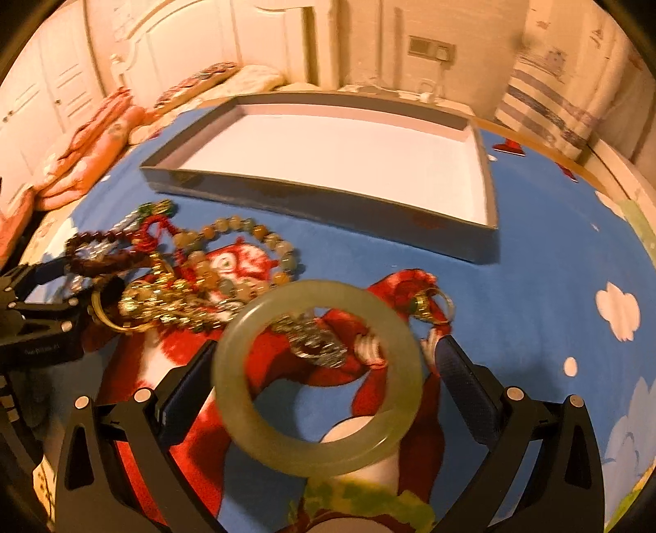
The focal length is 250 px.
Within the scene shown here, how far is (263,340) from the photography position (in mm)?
118

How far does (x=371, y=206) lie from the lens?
0.133 m

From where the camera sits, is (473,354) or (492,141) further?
(492,141)

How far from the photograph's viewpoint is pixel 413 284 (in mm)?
133

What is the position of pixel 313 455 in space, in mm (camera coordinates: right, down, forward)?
(-7, 71, 78)

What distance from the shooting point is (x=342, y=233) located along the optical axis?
0.508ft

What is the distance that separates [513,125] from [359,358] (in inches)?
29.65

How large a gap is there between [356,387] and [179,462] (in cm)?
9.9

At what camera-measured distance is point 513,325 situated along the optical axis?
0.375ft

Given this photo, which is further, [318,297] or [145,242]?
[145,242]

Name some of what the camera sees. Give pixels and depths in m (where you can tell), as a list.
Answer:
- green bangle (317, 379)
- grey box (311, 201): 0.145 m

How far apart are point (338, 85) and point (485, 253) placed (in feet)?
3.333

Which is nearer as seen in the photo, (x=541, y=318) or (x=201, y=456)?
(x=201, y=456)

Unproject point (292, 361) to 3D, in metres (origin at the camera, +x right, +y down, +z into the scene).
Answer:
(-0.018, 0.042, 0.113)

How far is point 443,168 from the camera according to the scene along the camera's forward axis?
19.2 centimetres

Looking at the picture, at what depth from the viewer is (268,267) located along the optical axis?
143mm

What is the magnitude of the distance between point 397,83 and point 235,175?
0.971 metres

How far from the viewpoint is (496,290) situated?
0.128m
